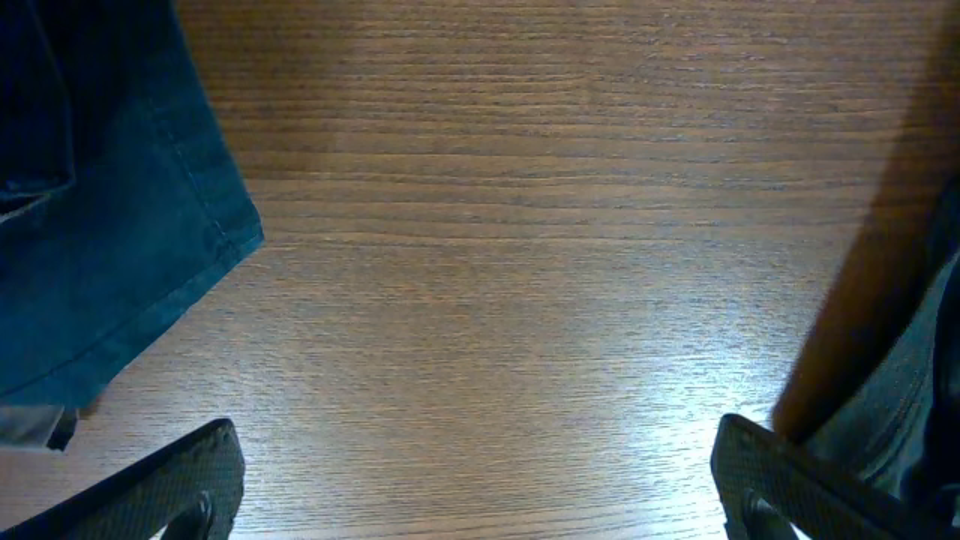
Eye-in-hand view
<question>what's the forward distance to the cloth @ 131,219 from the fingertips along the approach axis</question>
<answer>Around 4.1 cm</answer>
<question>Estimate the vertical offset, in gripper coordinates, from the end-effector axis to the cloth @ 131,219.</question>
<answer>Up 3.1 cm</answer>
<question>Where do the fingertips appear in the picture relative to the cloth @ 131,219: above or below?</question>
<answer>Below</answer>
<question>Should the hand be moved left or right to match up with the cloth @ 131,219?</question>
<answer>Left</answer>
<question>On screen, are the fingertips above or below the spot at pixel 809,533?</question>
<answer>Above</answer>
